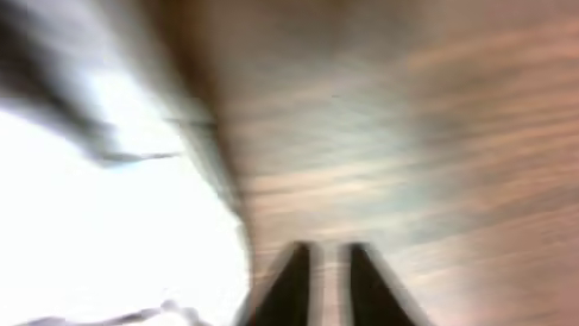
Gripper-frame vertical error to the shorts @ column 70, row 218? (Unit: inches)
down by 1.4 in
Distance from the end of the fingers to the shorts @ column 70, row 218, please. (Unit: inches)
5.1 in
